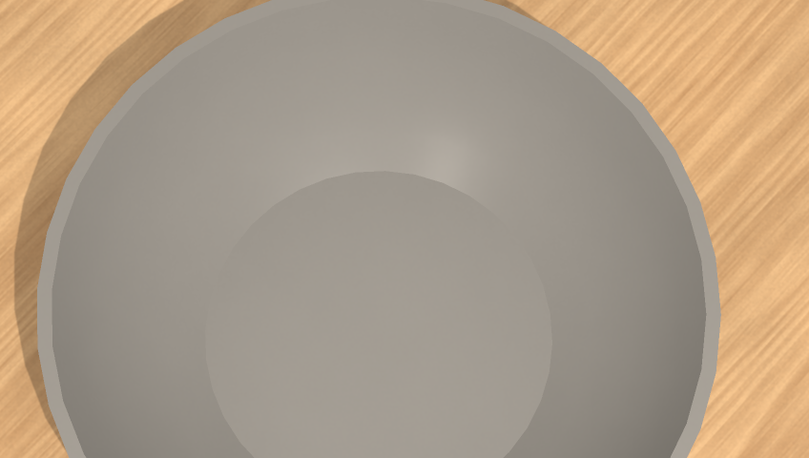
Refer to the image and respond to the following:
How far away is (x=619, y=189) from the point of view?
18.99 inches

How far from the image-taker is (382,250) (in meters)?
0.496

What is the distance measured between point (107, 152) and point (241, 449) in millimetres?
69

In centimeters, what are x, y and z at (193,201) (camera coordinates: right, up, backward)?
(-4.5, 0.6, -49.0)

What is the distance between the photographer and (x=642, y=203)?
1.569 feet

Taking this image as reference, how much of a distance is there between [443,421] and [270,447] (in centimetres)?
3.7

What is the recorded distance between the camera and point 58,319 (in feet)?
1.514

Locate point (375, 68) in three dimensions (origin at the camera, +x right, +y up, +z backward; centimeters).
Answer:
(-0.6, 3.5, -49.1)

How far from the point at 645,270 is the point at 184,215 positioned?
9.9 centimetres

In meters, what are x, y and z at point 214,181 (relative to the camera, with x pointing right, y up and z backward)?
(-0.041, 0.010, -0.492)

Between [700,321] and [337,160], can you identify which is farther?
[337,160]

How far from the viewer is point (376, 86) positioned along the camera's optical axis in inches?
19.44

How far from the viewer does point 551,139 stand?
48.9cm

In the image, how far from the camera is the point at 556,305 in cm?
49.2

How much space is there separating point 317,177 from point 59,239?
64 mm

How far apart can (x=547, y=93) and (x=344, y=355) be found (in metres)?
0.071

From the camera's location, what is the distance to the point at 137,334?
48.0 centimetres

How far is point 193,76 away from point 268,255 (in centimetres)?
4.4

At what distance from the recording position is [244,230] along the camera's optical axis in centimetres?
49.7
